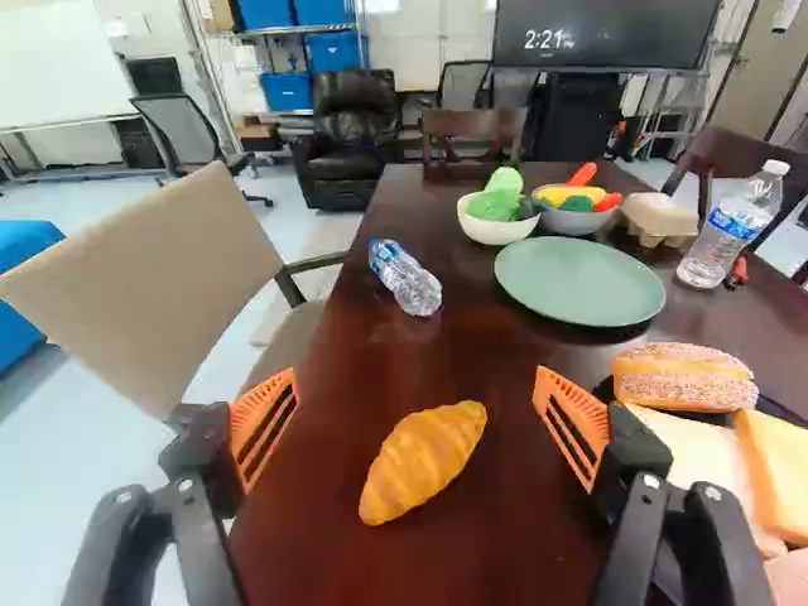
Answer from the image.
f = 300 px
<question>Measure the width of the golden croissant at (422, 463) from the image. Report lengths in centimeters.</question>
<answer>6.2 centimeters</answer>
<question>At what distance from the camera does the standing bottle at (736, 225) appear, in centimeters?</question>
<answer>41.5 centimeters</answer>
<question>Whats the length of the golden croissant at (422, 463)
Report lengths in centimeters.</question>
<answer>14.0 centimeters</answer>
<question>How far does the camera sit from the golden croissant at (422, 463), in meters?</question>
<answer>0.240 meters</answer>
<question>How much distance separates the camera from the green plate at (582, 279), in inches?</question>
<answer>19.6 inches</answer>
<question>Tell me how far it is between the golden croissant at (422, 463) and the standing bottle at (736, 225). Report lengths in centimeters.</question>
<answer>54.1 centimeters</answer>
